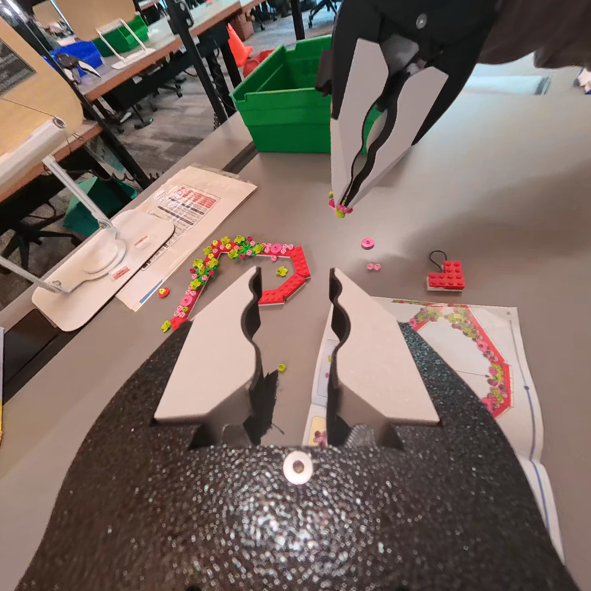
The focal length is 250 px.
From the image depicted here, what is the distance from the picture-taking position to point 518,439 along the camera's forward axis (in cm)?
18.4

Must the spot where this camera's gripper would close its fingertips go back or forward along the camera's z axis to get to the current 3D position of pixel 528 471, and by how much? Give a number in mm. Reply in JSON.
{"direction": "forward", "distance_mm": 22}

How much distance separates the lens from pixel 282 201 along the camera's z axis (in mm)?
404

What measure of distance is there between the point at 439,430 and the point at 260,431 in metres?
0.21

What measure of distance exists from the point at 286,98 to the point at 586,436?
20.08 inches

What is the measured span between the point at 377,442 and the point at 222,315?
66 millimetres

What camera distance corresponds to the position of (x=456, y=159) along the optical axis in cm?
36.2

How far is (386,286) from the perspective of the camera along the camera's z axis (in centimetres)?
28.1

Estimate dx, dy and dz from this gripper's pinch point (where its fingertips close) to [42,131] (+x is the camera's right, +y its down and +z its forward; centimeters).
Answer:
(-31.1, -18.6, 15.2)

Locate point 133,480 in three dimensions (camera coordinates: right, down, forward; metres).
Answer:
(-0.033, 0.038, 0.051)

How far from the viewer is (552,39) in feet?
0.66

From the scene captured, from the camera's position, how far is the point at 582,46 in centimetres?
20.5

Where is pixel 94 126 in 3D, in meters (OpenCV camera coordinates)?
(-0.985, -0.828, 1.216)

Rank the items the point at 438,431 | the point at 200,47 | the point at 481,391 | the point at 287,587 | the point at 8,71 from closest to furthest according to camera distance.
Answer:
the point at 287,587, the point at 438,431, the point at 481,391, the point at 8,71, the point at 200,47

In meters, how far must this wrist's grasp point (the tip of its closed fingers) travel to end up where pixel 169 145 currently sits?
3.10

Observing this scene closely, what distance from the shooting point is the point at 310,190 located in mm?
401

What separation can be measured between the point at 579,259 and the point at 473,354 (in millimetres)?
155

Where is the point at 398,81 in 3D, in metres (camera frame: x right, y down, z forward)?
(0.069, -0.145, 0.168)

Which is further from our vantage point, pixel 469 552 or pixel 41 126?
pixel 41 126

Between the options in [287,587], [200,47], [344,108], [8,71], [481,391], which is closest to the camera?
[287,587]

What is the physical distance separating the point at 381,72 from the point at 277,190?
28.0cm

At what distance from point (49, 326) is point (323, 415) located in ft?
1.39

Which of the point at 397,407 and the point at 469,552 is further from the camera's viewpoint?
the point at 397,407

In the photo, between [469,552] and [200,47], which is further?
[200,47]

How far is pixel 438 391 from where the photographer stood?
6.9 cm

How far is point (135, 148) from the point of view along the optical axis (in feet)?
8.90

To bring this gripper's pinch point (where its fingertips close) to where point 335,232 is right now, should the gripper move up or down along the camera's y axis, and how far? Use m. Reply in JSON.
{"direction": "up", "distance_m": 0.072}
